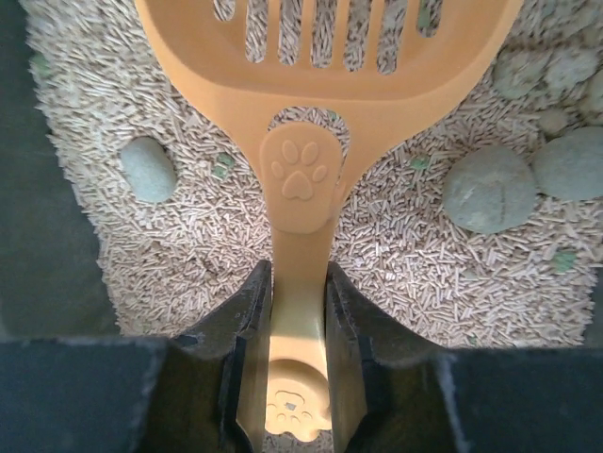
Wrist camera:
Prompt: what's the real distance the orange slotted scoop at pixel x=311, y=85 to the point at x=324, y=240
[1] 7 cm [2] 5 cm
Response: 2

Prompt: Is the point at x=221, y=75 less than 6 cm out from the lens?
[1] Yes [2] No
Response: 2

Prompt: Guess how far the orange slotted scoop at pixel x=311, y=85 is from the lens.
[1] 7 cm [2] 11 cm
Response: 2

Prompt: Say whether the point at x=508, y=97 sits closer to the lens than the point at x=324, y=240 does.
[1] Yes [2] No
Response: 2

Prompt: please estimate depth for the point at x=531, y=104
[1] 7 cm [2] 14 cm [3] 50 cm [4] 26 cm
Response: 2

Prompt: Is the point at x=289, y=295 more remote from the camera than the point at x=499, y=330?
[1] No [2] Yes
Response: 1

